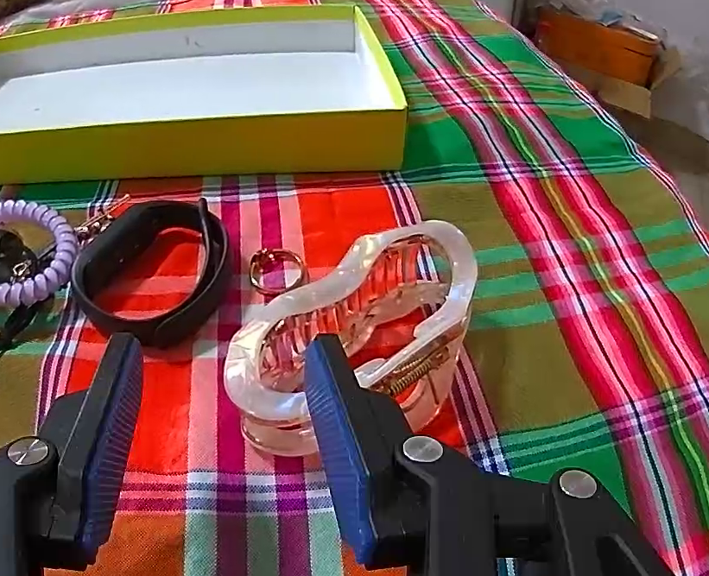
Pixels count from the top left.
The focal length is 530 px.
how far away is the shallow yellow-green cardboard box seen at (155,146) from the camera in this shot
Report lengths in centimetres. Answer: 22.3 centimetres
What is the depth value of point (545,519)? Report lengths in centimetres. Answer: 7.7 centimetres
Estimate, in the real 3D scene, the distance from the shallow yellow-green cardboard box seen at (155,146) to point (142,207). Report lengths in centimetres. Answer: 4.3 centimetres
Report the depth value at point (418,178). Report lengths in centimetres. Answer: 24.9 centimetres
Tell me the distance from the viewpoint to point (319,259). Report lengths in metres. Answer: 0.211 metres
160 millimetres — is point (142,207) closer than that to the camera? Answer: no
